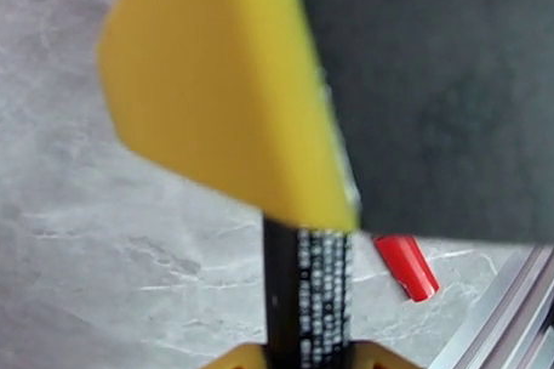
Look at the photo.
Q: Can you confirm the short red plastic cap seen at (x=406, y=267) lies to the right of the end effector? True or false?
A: true
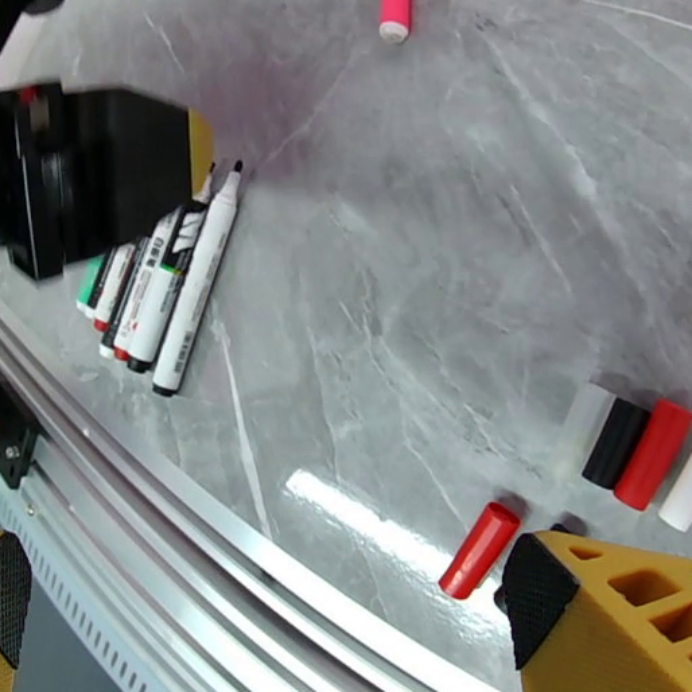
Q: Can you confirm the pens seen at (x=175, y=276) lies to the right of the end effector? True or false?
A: false
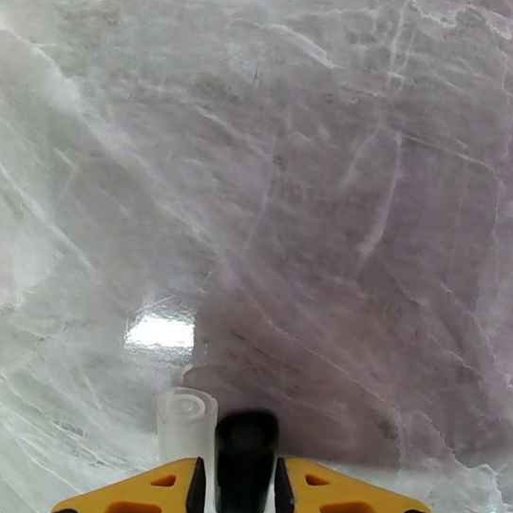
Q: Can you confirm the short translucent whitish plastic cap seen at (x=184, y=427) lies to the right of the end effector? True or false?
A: false
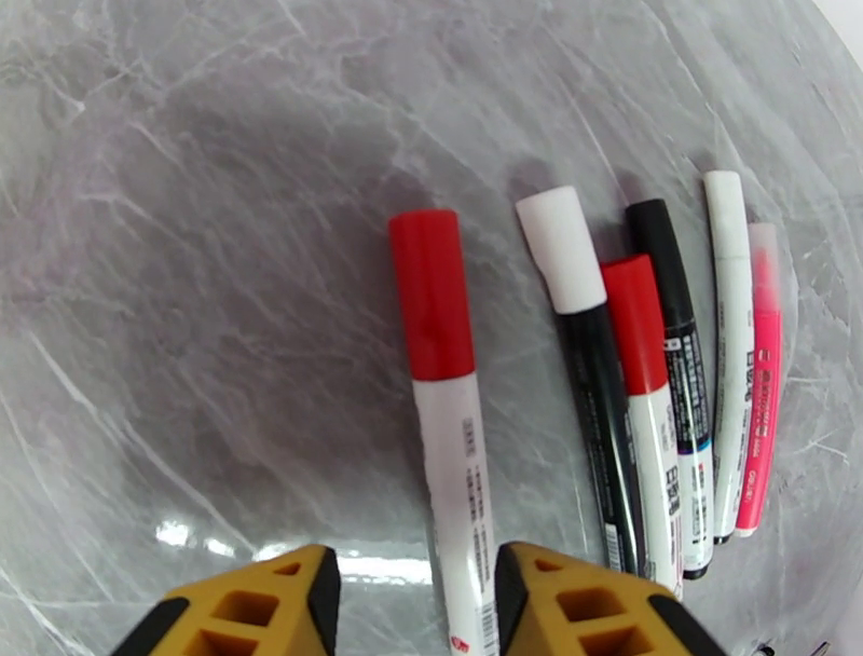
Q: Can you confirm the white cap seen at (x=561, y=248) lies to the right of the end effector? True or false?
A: true
